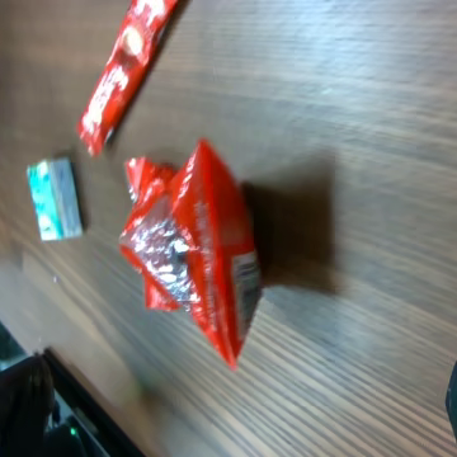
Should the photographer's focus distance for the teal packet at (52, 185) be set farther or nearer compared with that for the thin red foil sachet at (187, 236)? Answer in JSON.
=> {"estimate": "farther"}
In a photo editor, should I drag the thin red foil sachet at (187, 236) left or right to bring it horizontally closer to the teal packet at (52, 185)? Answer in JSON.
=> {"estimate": "left"}
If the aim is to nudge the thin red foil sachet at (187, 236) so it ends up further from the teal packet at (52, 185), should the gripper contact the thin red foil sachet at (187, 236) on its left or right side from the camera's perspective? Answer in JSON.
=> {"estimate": "left"}
